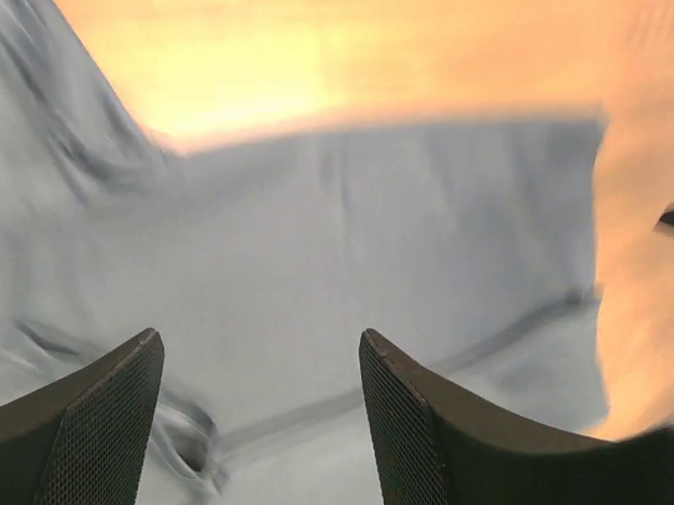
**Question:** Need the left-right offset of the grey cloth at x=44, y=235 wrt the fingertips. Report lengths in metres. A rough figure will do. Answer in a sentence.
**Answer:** Laterally, the grey cloth at x=44, y=235 lies away from the gripper tips by 0.11 metres left.

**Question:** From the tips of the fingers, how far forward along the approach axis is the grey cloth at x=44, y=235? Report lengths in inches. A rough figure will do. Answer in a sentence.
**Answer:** Projected onto the approach axis, the distance from the fingertips to the grey cloth at x=44, y=235 comes to 4 inches.

